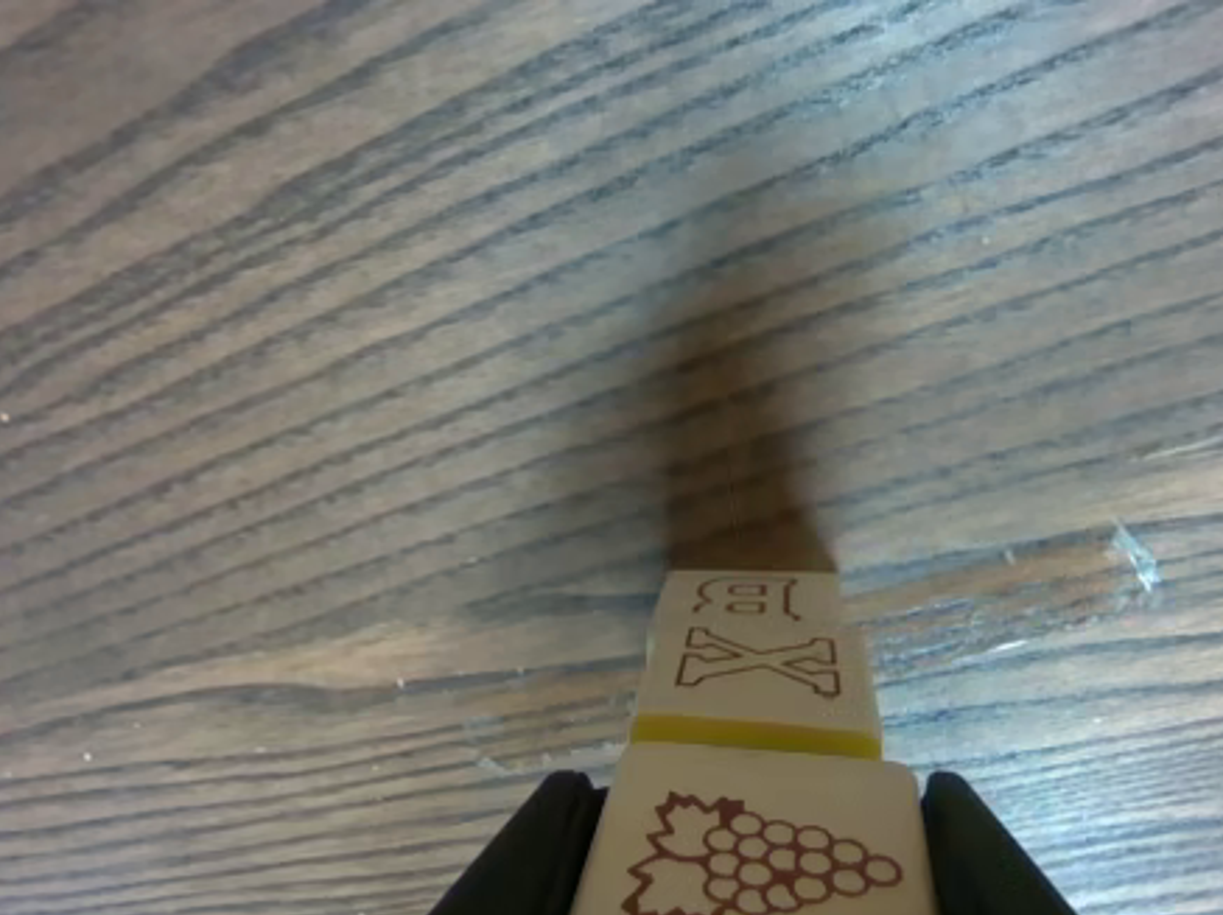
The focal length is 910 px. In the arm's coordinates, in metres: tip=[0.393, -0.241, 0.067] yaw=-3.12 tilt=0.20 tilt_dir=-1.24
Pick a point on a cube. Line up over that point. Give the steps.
Cube: pixel (757, 885)
Spot straight below the gripper: (727, 780)
Gap right in the picture ≈ 0.004 m
Gap up in the picture ≈ 0.006 m, ignoring height (the point only appears below the landing spot because of the viewpoint)
Picture right, in the arm's axes = (cos(yaw), sin(yaw)) = (cos(-3.12), sin(-3.12)) = (-1.000, -0.022)
Picture up, in the arm's axes = (-sin(yaw), cos(yaw)) = (0.022, -1.000)
Move = gap right × picture right + gap up × picture up = 0.004 × (-1.000, -0.022) + 0.006 × (0.022, -1.000) = (-0.004, -0.006) m
Target = tip + move = (0.393, -0.241) + (-0.004, -0.006) = (0.389, -0.247) m
Length of the move = √((-0.004)² + (-0.006)²) = 0.007 m
Lined up already (within 0.02 m)? 0.007 < 0.02, so yes
